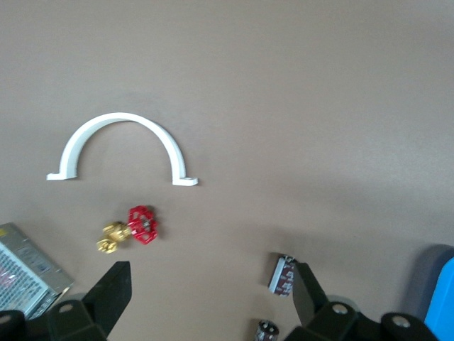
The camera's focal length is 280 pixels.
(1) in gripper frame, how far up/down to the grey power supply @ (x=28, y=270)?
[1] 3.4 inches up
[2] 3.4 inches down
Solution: [2] 3.4 inches down
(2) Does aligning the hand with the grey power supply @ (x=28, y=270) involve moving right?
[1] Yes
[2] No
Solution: [2] No
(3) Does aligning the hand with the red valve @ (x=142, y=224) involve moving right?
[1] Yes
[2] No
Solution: [2] No
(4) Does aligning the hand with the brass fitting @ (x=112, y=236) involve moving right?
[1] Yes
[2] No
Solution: [2] No
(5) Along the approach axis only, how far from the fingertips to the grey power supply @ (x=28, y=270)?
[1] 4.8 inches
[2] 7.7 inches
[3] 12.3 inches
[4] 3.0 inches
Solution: [2] 7.7 inches
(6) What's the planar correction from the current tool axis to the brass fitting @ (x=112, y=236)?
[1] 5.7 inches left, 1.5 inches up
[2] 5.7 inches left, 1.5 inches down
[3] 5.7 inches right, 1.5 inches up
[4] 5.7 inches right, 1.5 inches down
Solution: [2] 5.7 inches left, 1.5 inches down
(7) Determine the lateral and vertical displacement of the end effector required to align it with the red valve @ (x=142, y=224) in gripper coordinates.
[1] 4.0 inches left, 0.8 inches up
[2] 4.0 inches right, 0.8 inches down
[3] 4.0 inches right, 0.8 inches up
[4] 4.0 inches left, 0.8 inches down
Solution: [4] 4.0 inches left, 0.8 inches down
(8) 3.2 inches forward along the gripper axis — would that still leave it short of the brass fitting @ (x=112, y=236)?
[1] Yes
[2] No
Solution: [1] Yes
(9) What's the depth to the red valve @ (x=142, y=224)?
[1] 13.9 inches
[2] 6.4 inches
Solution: [1] 13.9 inches
